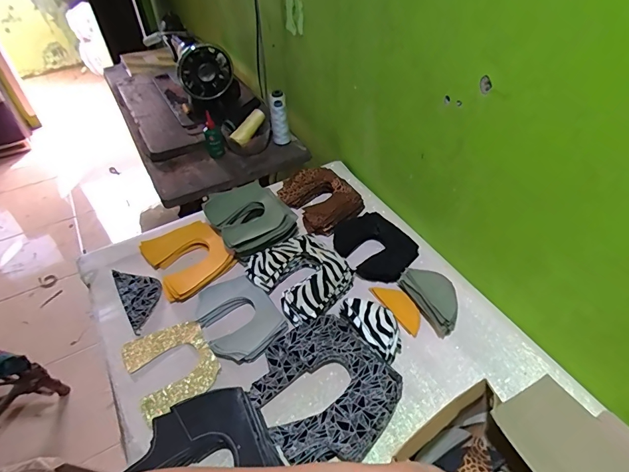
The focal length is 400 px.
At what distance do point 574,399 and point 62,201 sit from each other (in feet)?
7.593

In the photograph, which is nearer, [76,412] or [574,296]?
[574,296]

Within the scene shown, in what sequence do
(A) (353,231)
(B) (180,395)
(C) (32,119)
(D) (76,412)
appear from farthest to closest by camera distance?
(C) (32,119) → (D) (76,412) → (A) (353,231) → (B) (180,395)

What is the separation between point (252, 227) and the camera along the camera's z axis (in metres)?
0.762

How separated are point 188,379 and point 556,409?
0.525m

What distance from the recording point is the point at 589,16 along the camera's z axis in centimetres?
38.9

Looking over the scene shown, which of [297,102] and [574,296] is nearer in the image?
[574,296]

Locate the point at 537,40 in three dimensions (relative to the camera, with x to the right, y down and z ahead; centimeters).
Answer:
(25.4, -22.3, 44.4)

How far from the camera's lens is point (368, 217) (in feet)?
2.618

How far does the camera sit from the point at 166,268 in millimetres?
770

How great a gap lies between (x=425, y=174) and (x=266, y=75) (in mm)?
647

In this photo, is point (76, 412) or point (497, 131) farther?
point (76, 412)

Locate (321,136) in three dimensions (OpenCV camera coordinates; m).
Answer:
(0.020, -0.263, 1.044)

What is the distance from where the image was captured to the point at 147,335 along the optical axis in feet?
2.171

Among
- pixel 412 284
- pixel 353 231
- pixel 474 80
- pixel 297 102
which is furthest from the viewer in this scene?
pixel 297 102

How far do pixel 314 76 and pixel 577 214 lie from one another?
0.684 metres

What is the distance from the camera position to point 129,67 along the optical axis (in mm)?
1360

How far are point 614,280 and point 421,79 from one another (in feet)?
1.301

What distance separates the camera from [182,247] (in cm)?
78.5

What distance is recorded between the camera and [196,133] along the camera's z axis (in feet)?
3.401

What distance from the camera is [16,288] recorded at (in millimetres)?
1660

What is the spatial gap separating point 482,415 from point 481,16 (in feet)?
1.708

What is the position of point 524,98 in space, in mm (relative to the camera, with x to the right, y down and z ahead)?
(262, -172, 488)
